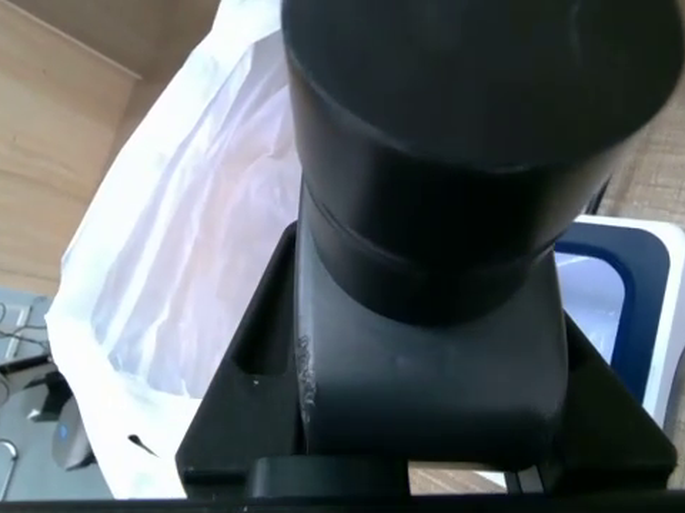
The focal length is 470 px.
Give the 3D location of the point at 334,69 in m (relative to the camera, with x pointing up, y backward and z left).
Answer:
(0.018, -0.045, 0.001)

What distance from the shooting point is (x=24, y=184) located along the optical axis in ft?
1.99

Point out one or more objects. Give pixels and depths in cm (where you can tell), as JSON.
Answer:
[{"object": "held box", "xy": [465, 214]}, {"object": "bag", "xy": [184, 271], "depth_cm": 36.9}, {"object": "scanner", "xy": [648, 308], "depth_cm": 14.4}]

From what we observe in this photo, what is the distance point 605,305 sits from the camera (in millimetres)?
153

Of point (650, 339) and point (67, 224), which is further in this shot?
point (67, 224)

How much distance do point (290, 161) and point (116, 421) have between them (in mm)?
226

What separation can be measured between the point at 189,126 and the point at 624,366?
30.3 centimetres

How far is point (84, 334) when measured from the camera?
0.32 m

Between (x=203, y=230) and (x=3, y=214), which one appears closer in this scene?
(x=203, y=230)

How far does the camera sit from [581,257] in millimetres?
161

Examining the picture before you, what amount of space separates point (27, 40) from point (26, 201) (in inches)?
7.91

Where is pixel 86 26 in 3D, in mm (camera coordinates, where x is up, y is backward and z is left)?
(301, -608, 335)

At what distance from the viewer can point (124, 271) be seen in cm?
33.5

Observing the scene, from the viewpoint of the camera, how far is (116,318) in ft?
1.10

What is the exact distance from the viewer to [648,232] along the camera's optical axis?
148 millimetres

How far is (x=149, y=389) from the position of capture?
13.24 inches

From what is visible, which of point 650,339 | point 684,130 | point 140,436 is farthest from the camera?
point 140,436

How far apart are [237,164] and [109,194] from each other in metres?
0.10
